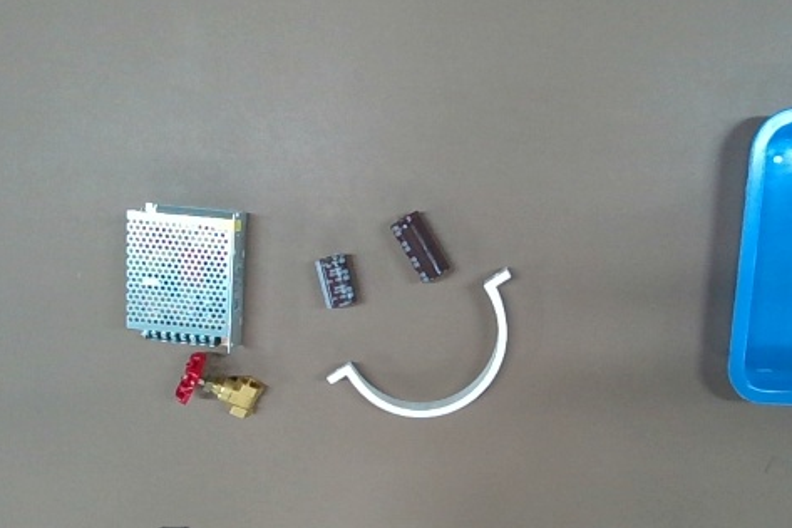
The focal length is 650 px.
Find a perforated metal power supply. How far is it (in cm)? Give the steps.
Position in the image: (186, 253)
Opposite edges: (181, 342), (187, 208)
Apparent span = sqrt((187 - 181)^2 + (342 - 208)^2) = 134 px
Actual span ≈ 12.3 cm
Distance = focal length * actual span / apparent span = 650 * 12.3 / 134 = 59.7 cm
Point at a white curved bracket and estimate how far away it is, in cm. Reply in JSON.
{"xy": [390, 404], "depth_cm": 62.1}
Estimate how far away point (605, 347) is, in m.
0.63
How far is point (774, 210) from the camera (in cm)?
59.4
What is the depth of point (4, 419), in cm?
66.1
